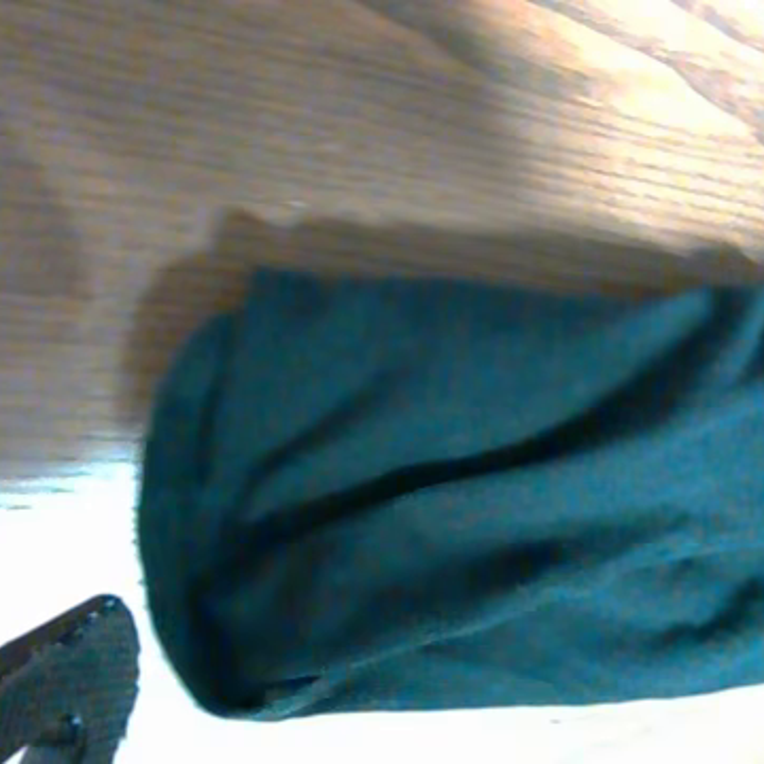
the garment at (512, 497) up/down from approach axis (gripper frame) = down: 0.025 meters
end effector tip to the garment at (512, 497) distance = 0.072 meters
